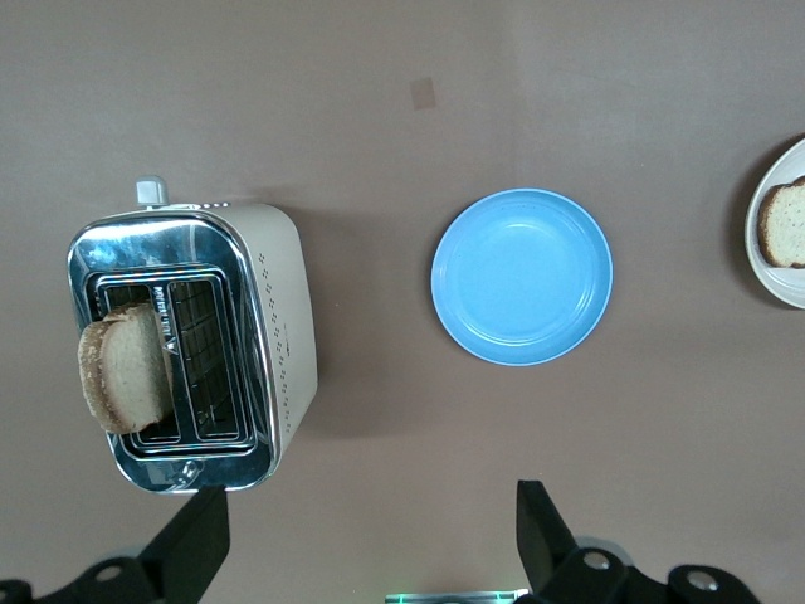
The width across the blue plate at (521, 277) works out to 19.8 cm.
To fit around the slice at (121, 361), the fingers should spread 6.8 cm.
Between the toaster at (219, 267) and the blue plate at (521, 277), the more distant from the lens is the blue plate.
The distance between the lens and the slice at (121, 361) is 37.4 cm.
